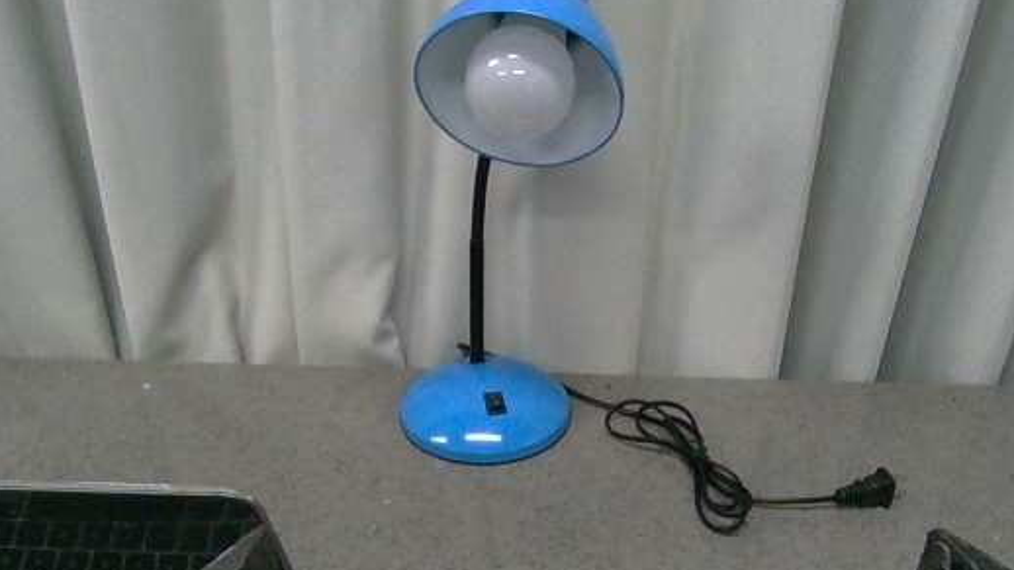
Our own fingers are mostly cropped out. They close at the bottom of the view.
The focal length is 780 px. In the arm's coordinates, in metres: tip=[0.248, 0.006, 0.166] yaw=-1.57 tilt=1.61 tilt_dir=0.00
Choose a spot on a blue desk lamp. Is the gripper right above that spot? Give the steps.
Blue desk lamp: at (519, 71)
Where the gripper would land: below the image
Gap right in the image ≈ -0.008 m
Gap up in the image ≈ 0.359 m
Image right, in the arm's axes = (cos(yaw), sin(yaw)) = (cos(-1.57), sin(-1.57)) = (0.001, -1.000)
Image up, in the arm's axes = (-sin(yaw), cos(yaw)) = (1.000, 0.001)
Move = gap right × image right + gap up × image up = -0.008 × (0.001, -1.000) + 0.359 × (1.000, 0.001) = (0.359, 0.008) m
Target = tip + move = (0.248, 0.006) + (0.359, 0.008) = (0.607, 0.014) m
Length of the move = √(0.359² + 0.008²) = 0.359 m
Lined up (within 0.02 m)? 0.359 ≥ 0.02, so no
